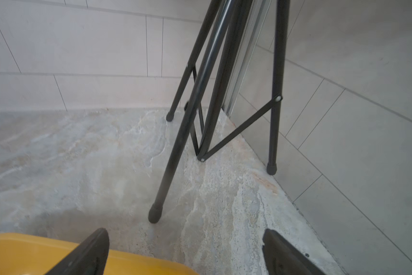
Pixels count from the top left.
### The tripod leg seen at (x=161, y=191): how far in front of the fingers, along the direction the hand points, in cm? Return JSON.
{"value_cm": 10.1}

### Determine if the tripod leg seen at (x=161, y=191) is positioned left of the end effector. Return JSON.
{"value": true}

